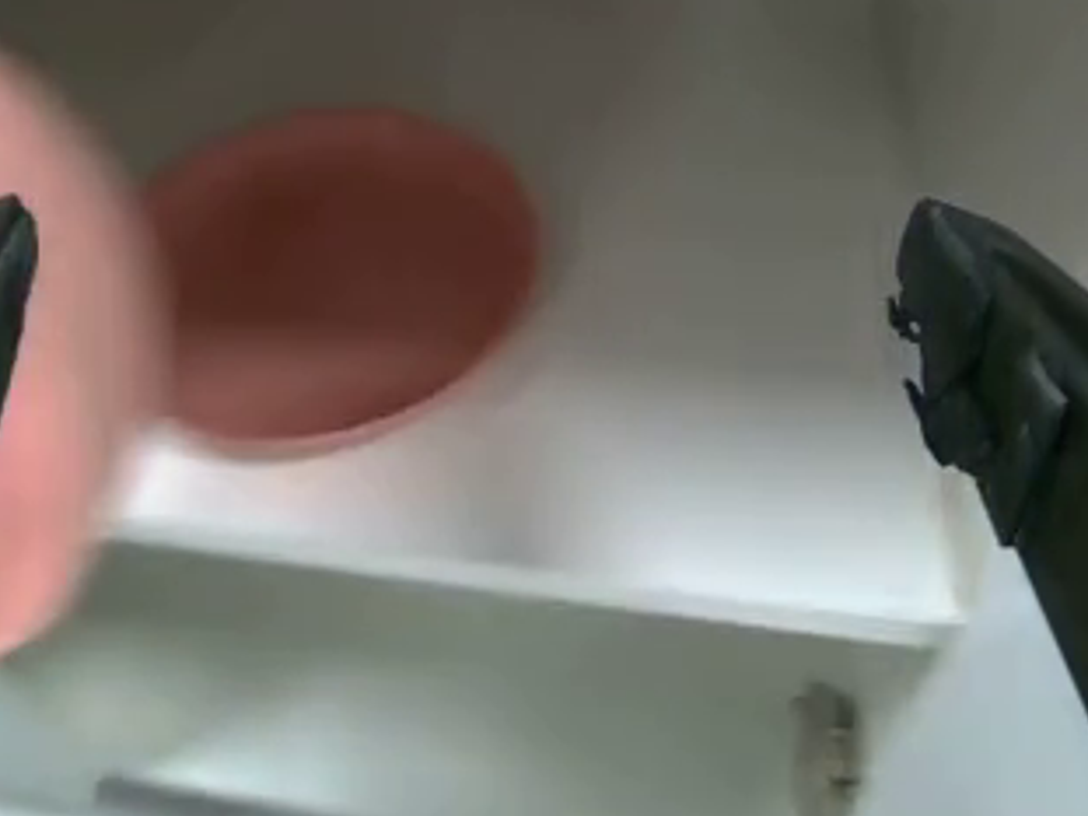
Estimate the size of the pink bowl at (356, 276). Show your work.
Real span ≈ 13.1 cm
Endpoints: (174, 296), (536, 258)
Span in the image = √((536 - 174)² + (296 - 258)²) = 364 px
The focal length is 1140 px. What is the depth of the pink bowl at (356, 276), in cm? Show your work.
Distance from the camera = focal length × real span / span in the image = 1140 × 13.1 / 364 = 41.0 cm
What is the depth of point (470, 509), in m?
0.358
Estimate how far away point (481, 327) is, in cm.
37.8
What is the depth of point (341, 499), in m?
0.368
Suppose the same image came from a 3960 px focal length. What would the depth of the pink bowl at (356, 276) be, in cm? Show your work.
Distance from the camera = focal length × real span / span in the image = 3960 × 13.1 / 364 = 142.5 cm
